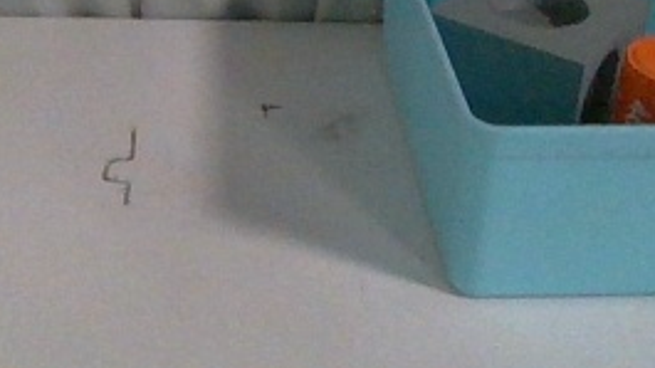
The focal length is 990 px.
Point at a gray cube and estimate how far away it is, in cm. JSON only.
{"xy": [535, 35], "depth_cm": 49.9}
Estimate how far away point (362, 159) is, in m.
0.554
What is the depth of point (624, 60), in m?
0.506
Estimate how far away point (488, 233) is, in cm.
43.7
